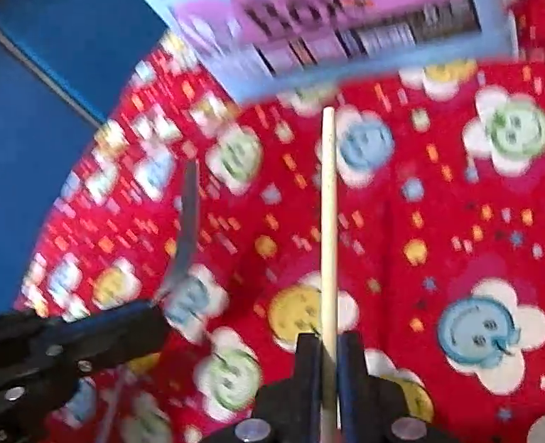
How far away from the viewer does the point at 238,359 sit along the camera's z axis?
7.39 inches

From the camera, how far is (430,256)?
0.16 metres

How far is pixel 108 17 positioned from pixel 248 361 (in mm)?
641

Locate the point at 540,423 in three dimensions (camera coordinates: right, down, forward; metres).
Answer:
(0.082, 0.063, 0.106)

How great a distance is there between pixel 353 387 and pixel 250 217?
0.454 feet

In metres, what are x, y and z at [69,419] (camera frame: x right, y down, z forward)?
(-0.132, 0.122, 0.234)

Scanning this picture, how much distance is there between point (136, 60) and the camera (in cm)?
68.3

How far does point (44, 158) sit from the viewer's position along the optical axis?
623mm

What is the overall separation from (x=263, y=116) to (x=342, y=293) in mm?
120

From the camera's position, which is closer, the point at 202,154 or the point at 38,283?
the point at 202,154

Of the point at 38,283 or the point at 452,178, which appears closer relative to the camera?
the point at 452,178

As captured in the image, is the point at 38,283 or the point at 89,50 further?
the point at 89,50

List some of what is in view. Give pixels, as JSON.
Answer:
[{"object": "fork", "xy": [184, 239]}, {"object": "wooden stick", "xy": [330, 224]}]

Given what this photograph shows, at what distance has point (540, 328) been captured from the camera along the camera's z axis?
0.12m

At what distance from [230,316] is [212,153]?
0.11 m

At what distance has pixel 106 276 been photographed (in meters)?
0.28

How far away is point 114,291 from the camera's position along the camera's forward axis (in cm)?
26.4

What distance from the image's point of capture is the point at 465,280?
14.8 centimetres
